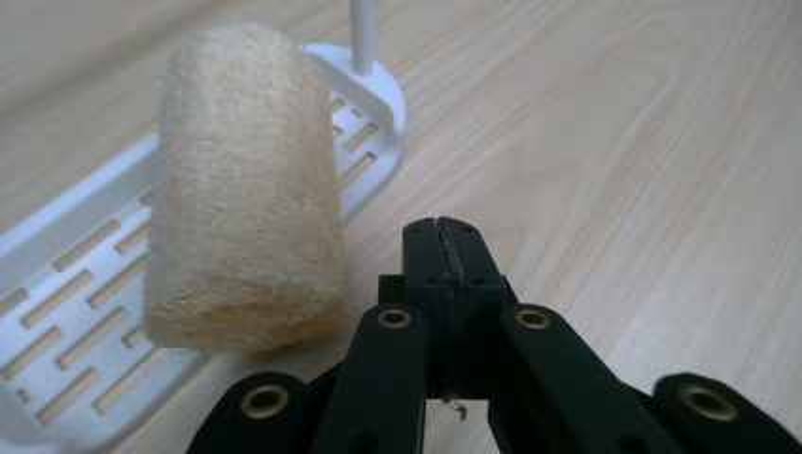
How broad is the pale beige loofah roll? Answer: 1.7 inches.
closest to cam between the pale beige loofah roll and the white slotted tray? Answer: The pale beige loofah roll.
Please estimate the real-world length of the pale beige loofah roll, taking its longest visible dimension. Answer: 3.5 inches.
